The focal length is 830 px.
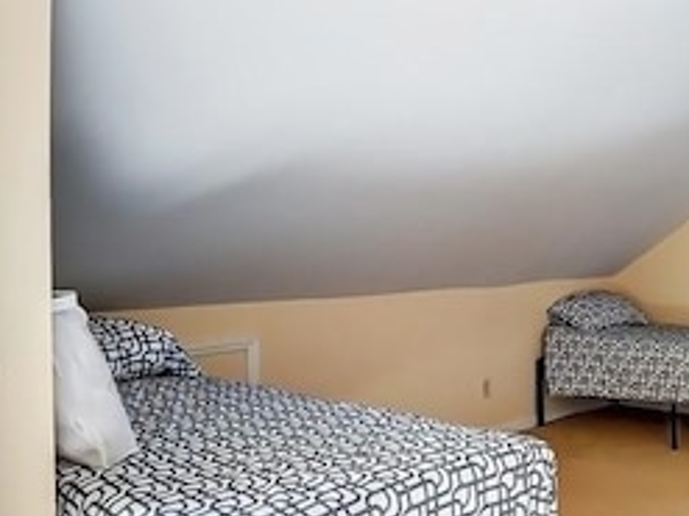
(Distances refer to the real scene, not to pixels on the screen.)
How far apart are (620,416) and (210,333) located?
2.82 metres

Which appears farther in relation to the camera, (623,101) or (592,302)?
(592,302)

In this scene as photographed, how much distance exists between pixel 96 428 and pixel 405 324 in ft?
9.11

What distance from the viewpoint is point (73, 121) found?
2.46 m

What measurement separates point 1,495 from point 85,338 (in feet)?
1.39

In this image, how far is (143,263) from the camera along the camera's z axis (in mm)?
3380

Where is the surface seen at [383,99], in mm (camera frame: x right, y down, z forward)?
(144, -523, 2773)

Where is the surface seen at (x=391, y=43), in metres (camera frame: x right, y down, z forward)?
(0.16, -0.65, 2.54)

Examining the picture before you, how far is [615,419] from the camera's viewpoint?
5158mm

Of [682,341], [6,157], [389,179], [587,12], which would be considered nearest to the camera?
[6,157]

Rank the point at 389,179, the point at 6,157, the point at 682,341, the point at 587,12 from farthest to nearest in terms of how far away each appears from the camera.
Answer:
the point at 682,341 → the point at 389,179 → the point at 587,12 → the point at 6,157

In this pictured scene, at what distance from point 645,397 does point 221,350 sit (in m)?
2.34

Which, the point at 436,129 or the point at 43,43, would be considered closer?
the point at 43,43

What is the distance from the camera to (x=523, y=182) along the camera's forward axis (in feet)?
12.3

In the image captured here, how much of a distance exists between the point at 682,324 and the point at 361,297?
2.34 m

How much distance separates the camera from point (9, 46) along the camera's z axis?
5.39ft

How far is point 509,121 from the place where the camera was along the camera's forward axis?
126 inches

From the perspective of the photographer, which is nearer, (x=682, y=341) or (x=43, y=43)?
(x=43, y=43)

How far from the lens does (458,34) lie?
2618 mm

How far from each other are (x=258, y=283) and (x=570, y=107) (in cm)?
159

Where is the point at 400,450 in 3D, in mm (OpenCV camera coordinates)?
(142, 459, 1978)

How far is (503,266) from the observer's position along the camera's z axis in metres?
4.69

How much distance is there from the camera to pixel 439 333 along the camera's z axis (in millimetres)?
4693
